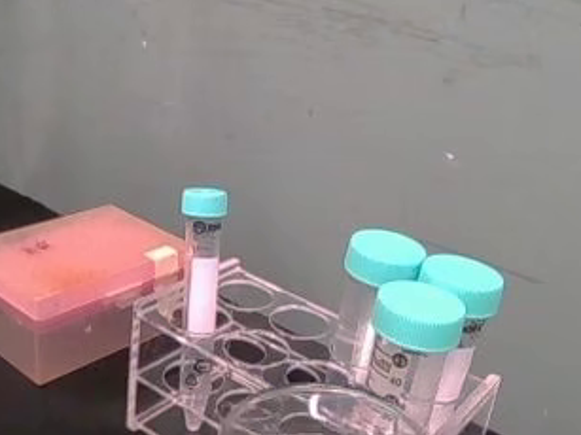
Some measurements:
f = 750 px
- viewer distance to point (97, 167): 99.4 centimeters
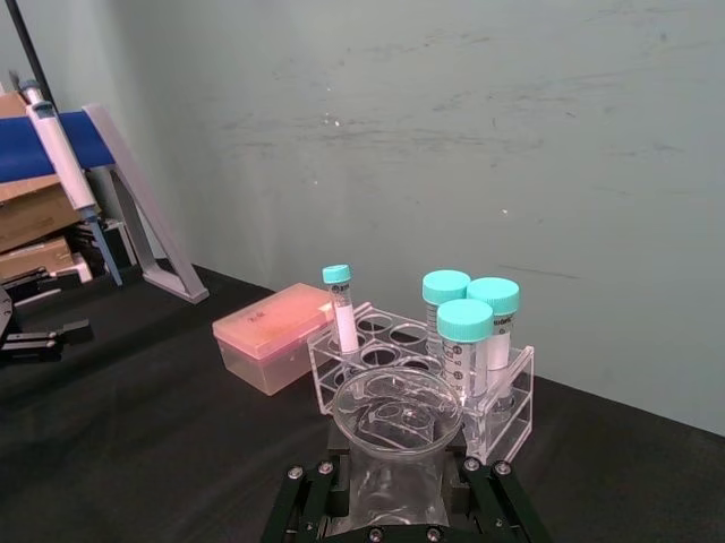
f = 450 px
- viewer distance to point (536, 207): 62.3 centimeters
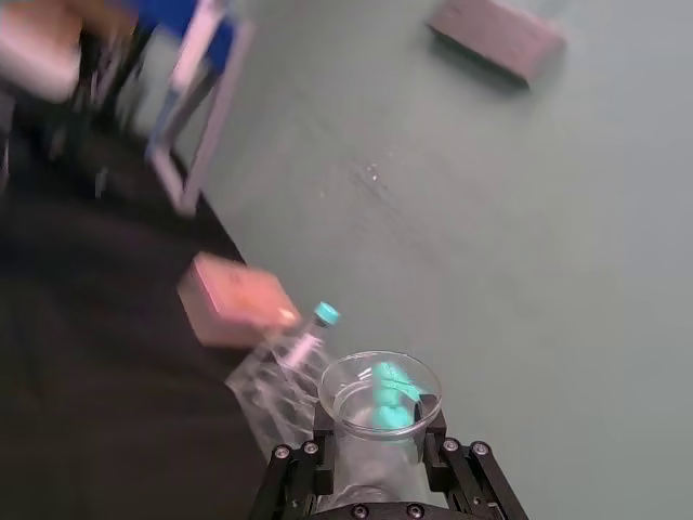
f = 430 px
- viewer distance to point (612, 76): 65.0 centimeters
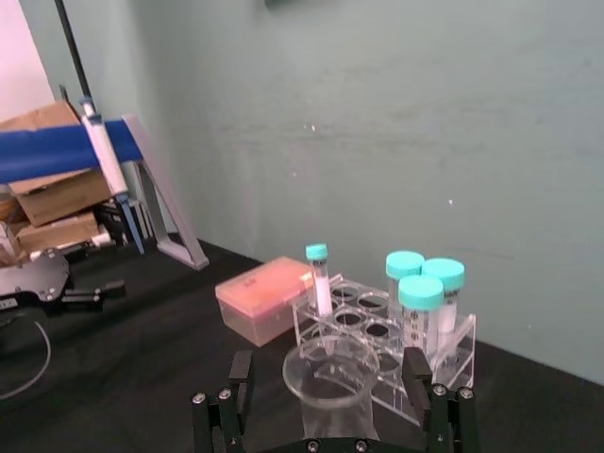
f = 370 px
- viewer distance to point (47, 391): 40.5 centimeters
